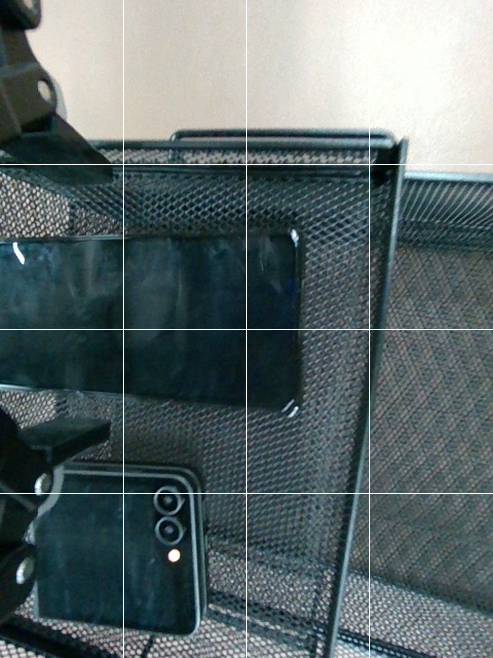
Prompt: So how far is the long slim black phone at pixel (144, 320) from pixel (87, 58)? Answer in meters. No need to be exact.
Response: 0.27

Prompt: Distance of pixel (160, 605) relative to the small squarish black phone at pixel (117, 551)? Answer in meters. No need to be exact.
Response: 0.03

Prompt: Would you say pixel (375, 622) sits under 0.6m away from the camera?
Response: yes

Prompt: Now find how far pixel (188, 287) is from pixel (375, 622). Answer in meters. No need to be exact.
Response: 0.25

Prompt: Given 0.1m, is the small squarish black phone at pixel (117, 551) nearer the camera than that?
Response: no

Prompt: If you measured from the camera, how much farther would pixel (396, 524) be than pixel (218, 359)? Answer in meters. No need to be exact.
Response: 0.12

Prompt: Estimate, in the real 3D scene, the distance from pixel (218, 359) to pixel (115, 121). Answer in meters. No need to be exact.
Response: 0.25

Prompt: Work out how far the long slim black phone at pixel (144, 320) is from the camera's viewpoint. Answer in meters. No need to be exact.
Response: 0.17

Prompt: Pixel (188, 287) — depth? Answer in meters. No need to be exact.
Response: 0.16

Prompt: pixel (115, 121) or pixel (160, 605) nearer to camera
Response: pixel (160, 605)

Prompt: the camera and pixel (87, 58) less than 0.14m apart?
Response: no

